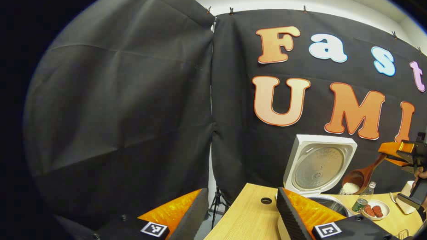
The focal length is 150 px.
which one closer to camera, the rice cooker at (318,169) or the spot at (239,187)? The rice cooker at (318,169).
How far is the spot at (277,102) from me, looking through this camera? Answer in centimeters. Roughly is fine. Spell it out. Sixty-nine centimetres.
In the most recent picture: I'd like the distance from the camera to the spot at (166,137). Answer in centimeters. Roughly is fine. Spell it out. Sixty-three centimetres.
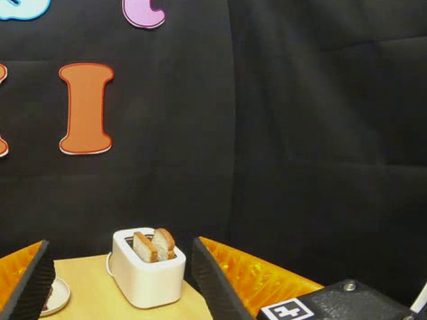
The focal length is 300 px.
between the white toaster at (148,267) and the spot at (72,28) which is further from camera The spot at (72,28).
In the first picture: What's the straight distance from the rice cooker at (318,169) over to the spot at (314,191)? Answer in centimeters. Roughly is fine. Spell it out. Ten centimetres.
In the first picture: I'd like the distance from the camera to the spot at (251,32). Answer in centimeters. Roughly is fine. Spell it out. Seventy-two centimetres.
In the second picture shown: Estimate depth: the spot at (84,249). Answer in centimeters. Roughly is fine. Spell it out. Eighty-one centimetres.
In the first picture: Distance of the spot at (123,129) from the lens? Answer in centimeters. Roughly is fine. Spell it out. Forty-five centimetres.
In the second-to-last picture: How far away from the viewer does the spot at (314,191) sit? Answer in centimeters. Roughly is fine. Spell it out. Thirty-two centimetres.
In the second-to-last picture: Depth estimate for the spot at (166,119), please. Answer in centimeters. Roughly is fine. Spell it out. Sixty-one centimetres.
